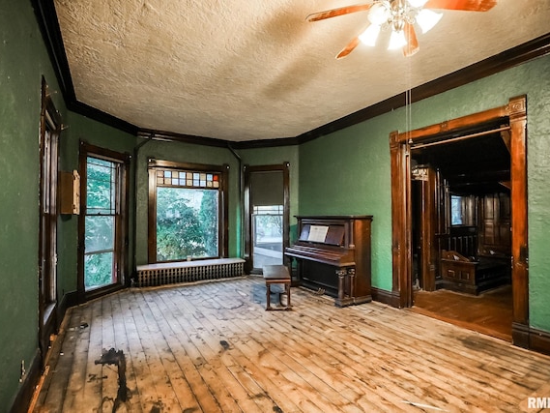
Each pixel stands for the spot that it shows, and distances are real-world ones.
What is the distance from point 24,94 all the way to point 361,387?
3.19m

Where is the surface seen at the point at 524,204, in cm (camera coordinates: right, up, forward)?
(243, 2, 283)

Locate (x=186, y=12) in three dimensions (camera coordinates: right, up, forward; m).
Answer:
(-0.71, 1.55, 2.20)

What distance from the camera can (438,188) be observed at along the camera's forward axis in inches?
205

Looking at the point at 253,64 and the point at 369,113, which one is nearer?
the point at 253,64

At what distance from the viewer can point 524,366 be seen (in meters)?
2.45

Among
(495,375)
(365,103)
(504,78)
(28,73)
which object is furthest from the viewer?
(365,103)

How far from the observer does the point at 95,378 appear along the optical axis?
2.16 metres

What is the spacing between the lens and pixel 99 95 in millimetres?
3668

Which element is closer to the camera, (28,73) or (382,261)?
(28,73)

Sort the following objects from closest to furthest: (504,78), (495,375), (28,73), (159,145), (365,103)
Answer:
(28,73) < (495,375) < (504,78) < (365,103) < (159,145)

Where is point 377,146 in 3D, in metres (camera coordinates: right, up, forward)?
(1.52, 0.90, 4.24)

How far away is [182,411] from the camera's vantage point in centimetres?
181

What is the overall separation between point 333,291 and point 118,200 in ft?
12.9

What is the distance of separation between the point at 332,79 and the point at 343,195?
6.53 feet

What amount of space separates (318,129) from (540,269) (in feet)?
12.2

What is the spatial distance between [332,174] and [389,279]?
195 centimetres

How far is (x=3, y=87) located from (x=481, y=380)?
3746 millimetres

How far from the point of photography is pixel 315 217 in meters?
4.61

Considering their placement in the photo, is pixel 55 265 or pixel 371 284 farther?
pixel 371 284

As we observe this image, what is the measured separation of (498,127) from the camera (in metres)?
3.15

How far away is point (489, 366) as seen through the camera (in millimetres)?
2435

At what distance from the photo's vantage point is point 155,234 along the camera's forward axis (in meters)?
5.30
